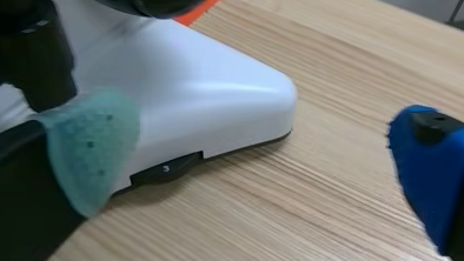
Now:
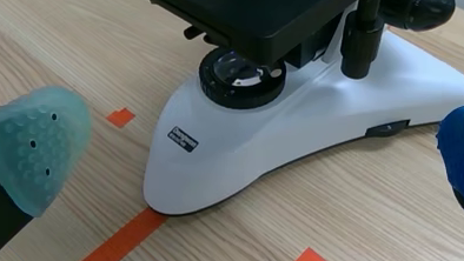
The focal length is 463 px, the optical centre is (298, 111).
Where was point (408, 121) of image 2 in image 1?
[199, 154]
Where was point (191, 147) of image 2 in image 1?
out of view
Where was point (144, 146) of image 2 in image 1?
out of view
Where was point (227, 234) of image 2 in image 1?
out of view
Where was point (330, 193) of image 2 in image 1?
out of view
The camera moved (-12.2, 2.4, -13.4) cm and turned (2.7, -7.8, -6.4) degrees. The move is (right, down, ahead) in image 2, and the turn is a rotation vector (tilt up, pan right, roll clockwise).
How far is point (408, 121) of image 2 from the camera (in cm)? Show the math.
Match in image 1: (199, 154)
Lens distortion: small
Without the rotation = (199, 154) rotated by (-2.7, 7.8, 6.4) degrees = (258, 167)
Shift in x = 258 − 408 = -150 px
Pixels from centre = 258 − 298 = -40 px
Depth = (focal length × move right − pixels from centre × move ahead) ÷ shift = (463 × (-12.2) − (-40) × (-13.4)) ÷ (-150) = (-5648.6 − 536) ÷ (-150) = -6184.6 ÷ (-150) = 41.2 cm
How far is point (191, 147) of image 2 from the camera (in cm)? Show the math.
Match in image 1: out of view, so can't triangulate
Depth ≈ 32.6 cm
